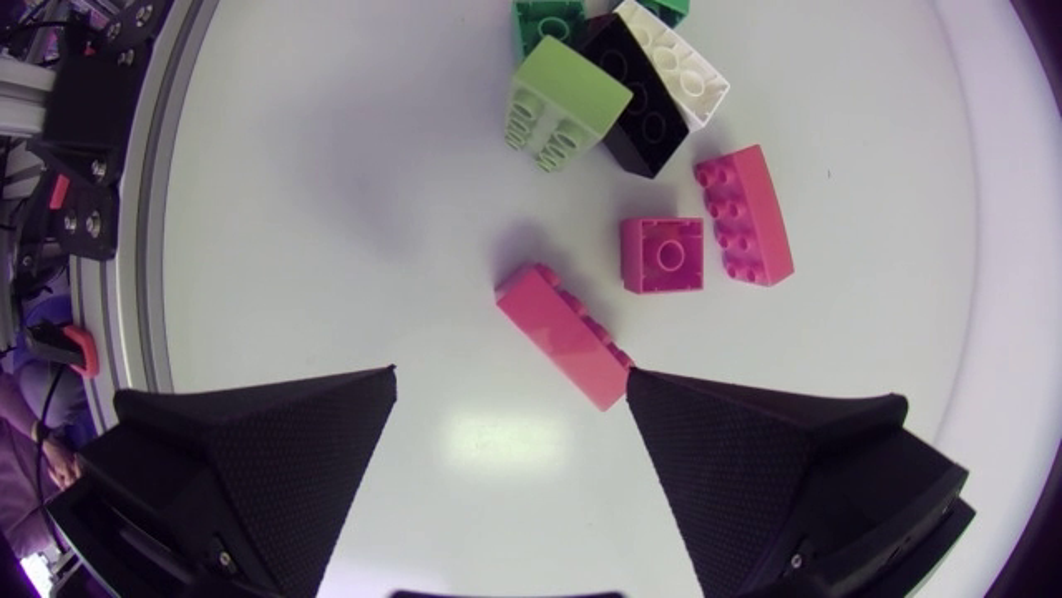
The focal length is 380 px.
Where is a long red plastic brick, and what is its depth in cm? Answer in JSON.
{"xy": [540, 306], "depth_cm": 13.7}
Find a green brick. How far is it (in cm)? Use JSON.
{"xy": [569, 100], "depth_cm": 9.7}
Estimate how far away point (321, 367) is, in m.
0.16
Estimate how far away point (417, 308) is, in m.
0.17
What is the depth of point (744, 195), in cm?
14.0
